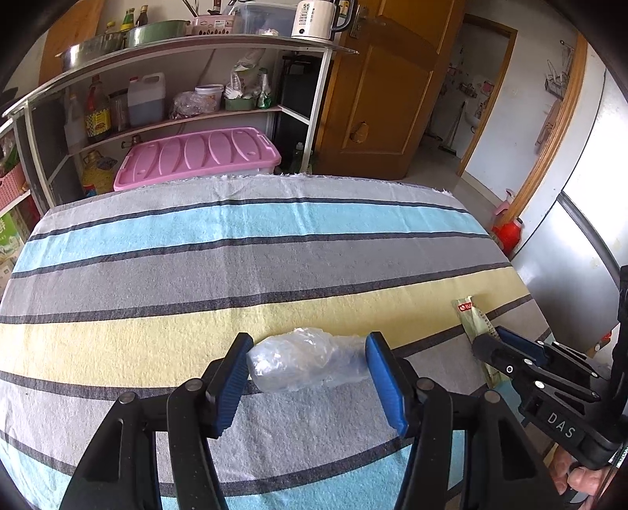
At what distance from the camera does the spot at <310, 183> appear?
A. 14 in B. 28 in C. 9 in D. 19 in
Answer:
C. 9 in
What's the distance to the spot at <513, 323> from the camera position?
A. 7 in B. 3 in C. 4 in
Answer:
A. 7 in
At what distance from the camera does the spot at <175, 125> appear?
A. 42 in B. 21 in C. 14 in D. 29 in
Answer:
D. 29 in
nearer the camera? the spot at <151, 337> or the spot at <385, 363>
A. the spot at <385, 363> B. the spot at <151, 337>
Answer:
A. the spot at <385, 363>
